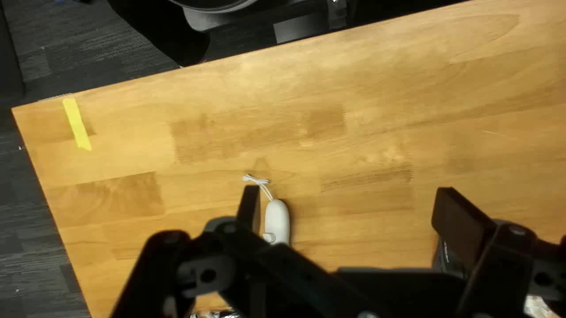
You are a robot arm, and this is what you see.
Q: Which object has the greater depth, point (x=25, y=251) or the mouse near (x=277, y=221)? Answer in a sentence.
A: Checking point (x=25, y=251) against the mouse near (x=277, y=221), the farther from the camera turns out to be point (x=25, y=251).
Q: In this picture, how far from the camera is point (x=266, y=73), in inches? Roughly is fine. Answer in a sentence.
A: The range from the camera to point (x=266, y=73) is 19 inches.
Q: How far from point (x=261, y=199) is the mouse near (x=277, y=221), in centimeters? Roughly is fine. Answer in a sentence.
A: The Euclidean distance from the mouse near (x=277, y=221) to point (x=261, y=199) measures 5 centimeters.
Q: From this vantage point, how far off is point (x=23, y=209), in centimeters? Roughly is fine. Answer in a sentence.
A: The distance between the lens and point (x=23, y=209) is 159 centimeters.
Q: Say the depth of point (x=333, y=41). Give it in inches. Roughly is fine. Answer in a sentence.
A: From the viewpoint of this photo, point (x=333, y=41) is 18 inches away.
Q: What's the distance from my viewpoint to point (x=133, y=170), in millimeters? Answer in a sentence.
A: From where the picture was taken, point (x=133, y=170) is about 555 millimeters away.
